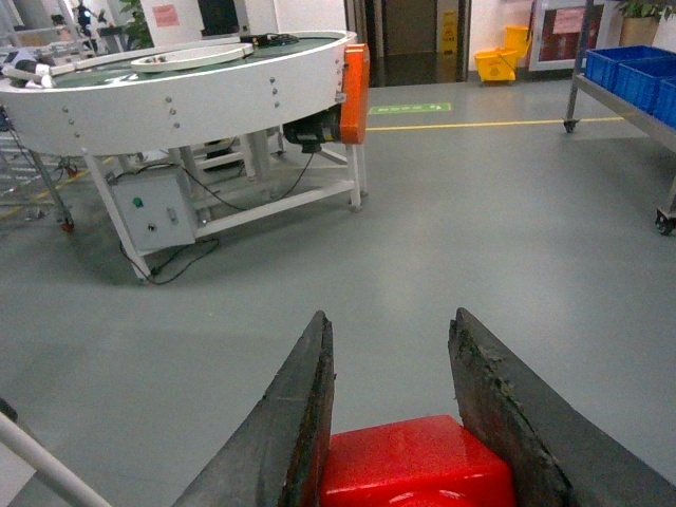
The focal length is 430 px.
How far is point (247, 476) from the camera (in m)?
0.06
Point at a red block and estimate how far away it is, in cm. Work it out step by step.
Pixel: (416, 464)
Endpoints: (327, 461), (503, 461)
Apparent size = 503 - 327 = 176 px
Physical size ~ 3.1 cm
Distance from the camera = focal length * physical size / apparent size = 430 * 3.1 / 176 = 7.6 cm
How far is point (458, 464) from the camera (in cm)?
7.3
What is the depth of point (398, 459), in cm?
7.5
